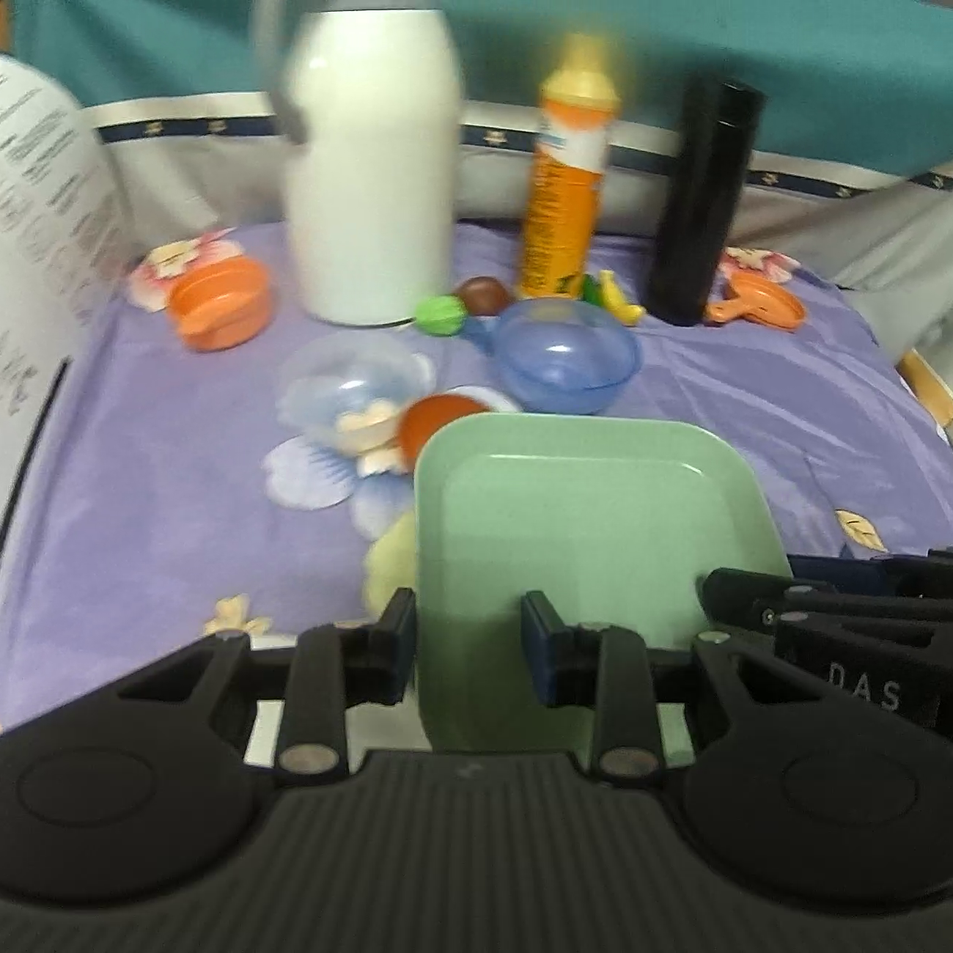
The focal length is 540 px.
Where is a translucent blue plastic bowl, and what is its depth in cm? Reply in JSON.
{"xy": [565, 352], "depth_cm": 42.1}
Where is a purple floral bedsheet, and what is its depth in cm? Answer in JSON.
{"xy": [169, 469], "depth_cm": 32.2}
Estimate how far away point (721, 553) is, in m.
0.187
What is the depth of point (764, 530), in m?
0.185
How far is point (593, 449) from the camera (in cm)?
20.7
